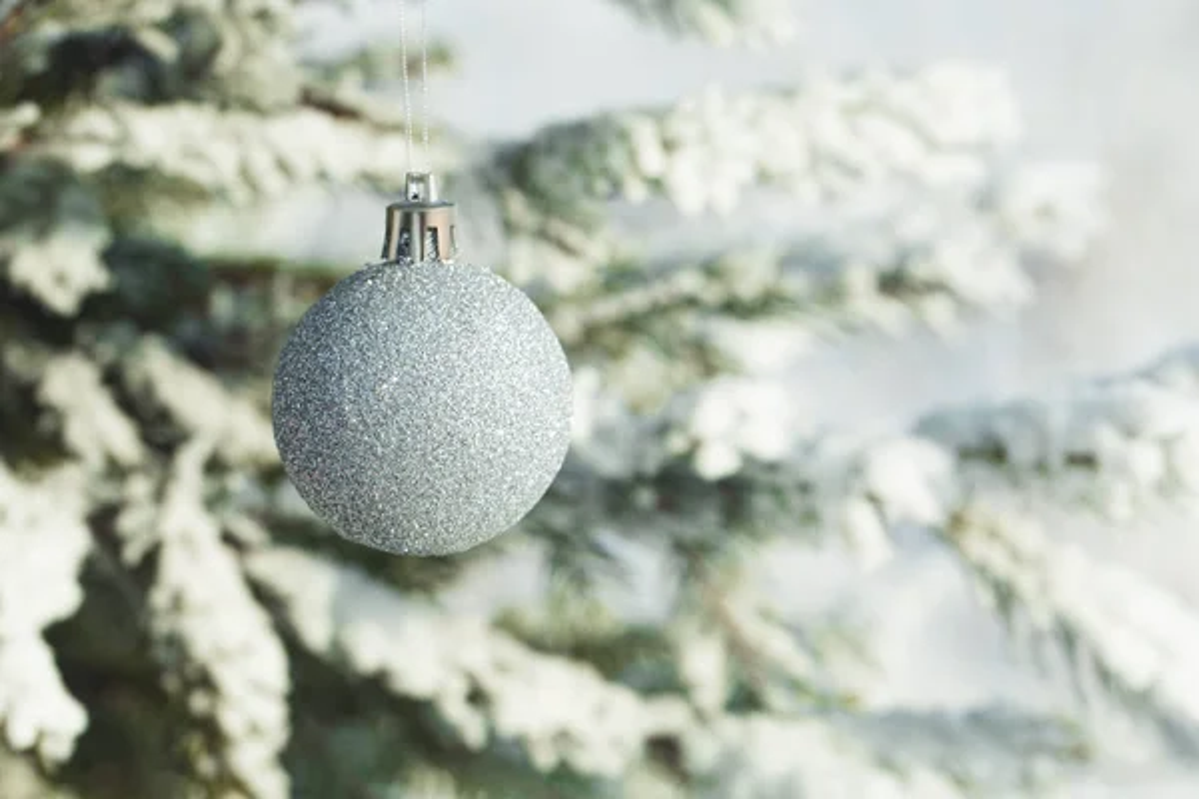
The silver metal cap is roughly 0.013 m across.
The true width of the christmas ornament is 0.057 m.
